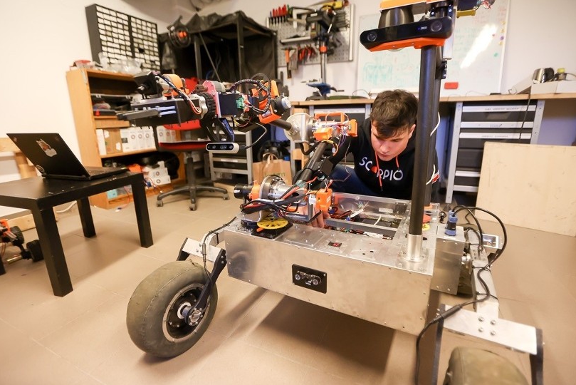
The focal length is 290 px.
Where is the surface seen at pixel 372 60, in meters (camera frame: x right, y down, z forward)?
(0.87, -1.35, 2.95)

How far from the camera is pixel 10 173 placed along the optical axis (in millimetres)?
2215

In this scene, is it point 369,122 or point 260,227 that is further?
point 369,122

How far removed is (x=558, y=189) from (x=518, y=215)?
27cm

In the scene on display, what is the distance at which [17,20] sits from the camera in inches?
85.9

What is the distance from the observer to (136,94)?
2.97 m

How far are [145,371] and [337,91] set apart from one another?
2.89m

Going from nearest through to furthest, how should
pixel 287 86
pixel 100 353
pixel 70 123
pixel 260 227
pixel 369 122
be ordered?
pixel 260 227 < pixel 100 353 < pixel 369 122 < pixel 70 123 < pixel 287 86

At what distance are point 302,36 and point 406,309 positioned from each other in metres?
3.05

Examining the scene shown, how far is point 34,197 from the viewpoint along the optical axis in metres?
1.26

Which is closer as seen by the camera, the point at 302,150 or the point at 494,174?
the point at 302,150

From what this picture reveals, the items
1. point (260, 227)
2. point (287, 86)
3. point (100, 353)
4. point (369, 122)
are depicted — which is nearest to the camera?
point (260, 227)

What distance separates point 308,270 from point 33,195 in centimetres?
133

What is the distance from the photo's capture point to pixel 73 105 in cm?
251

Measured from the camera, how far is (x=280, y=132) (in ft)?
11.9

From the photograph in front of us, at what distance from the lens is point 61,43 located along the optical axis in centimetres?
246

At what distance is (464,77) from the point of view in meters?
2.65

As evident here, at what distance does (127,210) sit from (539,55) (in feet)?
12.4

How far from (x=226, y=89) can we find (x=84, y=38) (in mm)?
2725

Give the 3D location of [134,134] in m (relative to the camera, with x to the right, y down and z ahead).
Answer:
(-1.46, -0.55, 2.77)

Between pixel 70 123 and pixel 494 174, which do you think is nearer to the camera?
pixel 494 174

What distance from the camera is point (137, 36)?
2951 mm

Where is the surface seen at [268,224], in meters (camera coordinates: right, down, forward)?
(-0.06, 0.09, 0.86)
